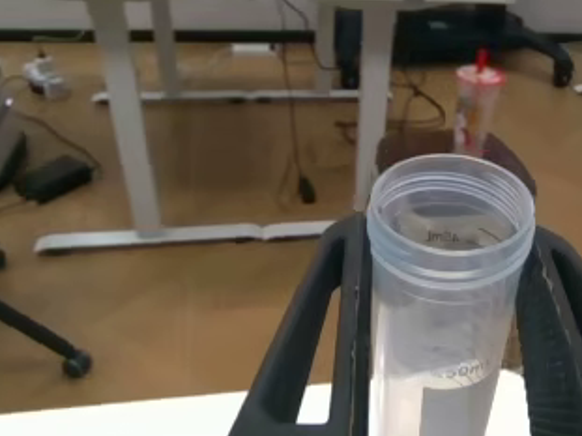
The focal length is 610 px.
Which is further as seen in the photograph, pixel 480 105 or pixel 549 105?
pixel 549 105

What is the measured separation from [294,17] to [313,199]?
4.826ft

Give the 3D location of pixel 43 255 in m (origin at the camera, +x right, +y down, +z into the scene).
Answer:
(-0.644, 0.104, 1.738)

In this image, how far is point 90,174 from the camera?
6.656 feet

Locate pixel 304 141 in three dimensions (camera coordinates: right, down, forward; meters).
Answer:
(0.056, -0.275, 2.254)

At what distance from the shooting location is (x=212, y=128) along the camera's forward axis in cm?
233.4

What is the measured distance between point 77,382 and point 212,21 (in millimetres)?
2137

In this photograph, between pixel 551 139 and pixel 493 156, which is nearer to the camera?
pixel 493 156

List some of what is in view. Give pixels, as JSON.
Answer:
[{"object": "emptied clear test tube", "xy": [444, 356]}]

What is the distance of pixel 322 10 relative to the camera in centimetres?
235.3

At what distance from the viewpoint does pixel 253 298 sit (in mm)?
1574

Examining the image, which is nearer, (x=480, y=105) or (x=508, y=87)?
(x=480, y=105)

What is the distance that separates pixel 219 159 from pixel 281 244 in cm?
52.4

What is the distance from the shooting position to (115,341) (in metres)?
1.47

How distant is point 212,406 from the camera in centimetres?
42.0

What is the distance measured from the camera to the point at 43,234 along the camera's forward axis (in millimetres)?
1811

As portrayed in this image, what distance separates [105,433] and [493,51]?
2.86 m

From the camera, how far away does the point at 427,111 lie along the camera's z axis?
2.49m
